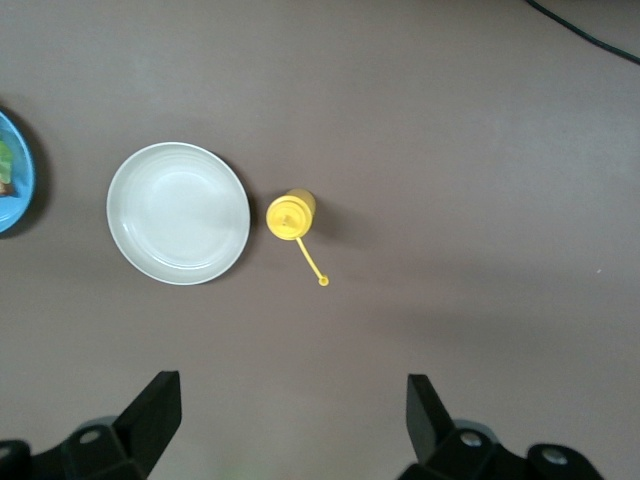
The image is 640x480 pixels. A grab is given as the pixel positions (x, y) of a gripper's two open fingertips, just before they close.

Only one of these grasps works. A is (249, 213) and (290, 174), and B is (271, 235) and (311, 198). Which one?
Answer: B

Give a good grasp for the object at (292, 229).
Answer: [[268, 196], [320, 249]]

